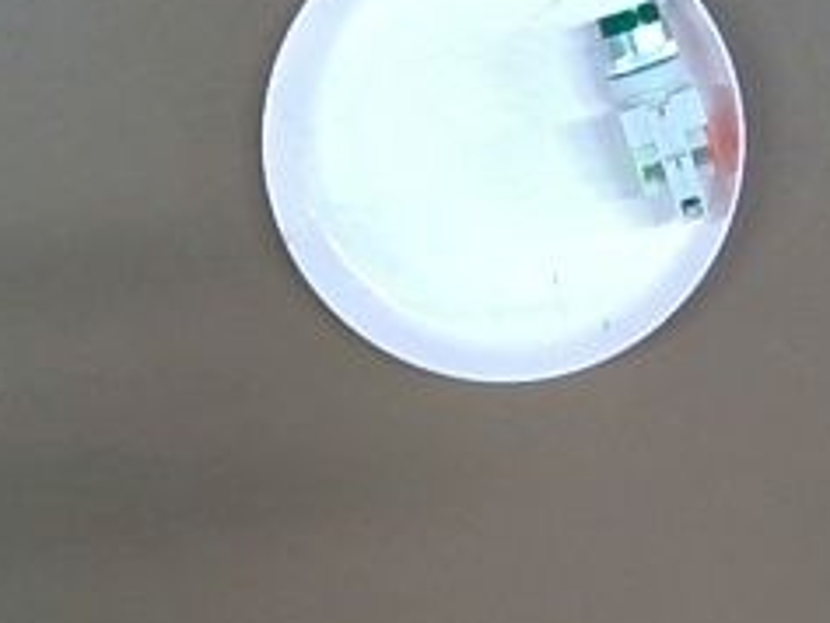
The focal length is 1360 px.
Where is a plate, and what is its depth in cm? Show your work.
Position in the image: (464, 208)
Edges: (264, 140), (740, 140)
Size in pixels = 740 − 264 = 476 px
True size ≈ 18.5 cm
Distance = focal length × true size ÷ size in pixels = 1360 × 18.5 ÷ 476 = 52.9 cm
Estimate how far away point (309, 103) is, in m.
0.53
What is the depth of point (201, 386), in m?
0.57
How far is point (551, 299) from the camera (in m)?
0.55
